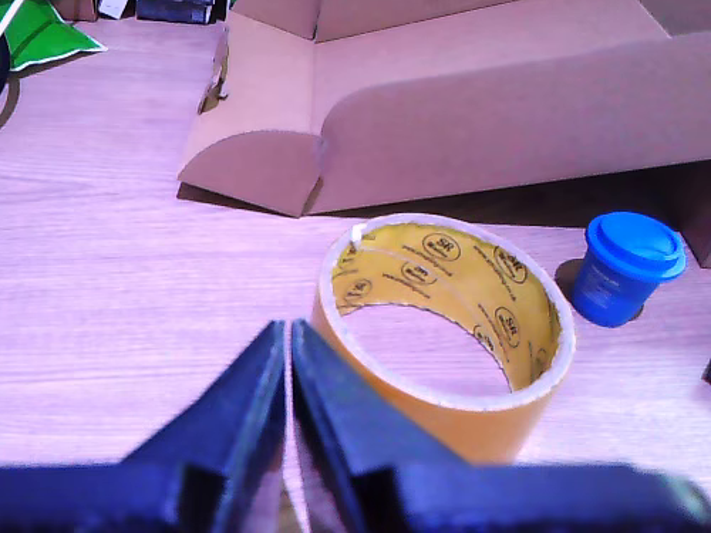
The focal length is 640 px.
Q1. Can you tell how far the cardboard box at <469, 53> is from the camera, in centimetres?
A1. 40.0 cm.

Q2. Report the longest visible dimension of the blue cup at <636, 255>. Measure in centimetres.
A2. 4.8 cm.

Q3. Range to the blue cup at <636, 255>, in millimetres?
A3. 248 mm.

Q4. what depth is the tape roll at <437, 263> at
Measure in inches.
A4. 9.9 in.

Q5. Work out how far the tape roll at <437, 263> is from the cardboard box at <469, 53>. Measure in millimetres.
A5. 198 mm.

